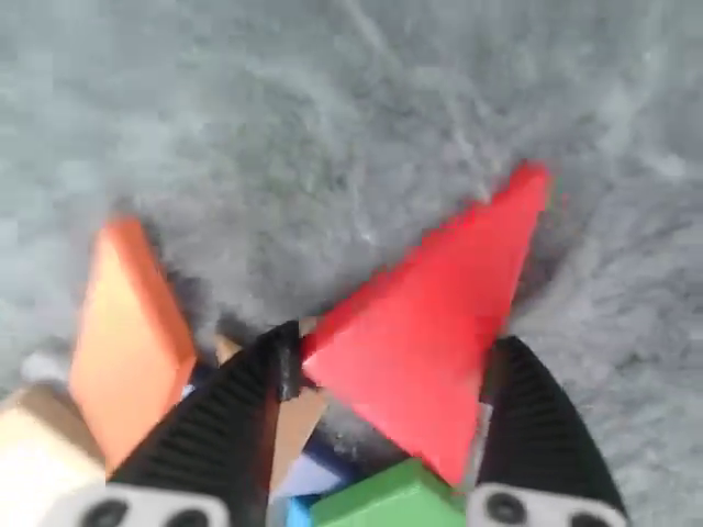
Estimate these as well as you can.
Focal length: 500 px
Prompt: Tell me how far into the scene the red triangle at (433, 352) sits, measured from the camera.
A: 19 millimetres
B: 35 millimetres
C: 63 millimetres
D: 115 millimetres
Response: D

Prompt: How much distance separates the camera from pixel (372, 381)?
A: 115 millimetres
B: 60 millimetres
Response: A

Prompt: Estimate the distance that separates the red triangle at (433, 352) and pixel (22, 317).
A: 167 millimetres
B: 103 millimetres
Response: B

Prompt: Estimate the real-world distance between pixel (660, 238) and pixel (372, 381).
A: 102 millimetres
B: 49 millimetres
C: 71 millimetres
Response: C

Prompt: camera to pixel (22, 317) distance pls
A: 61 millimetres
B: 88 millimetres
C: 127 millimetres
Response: C

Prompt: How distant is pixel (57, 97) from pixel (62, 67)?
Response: 6 millimetres

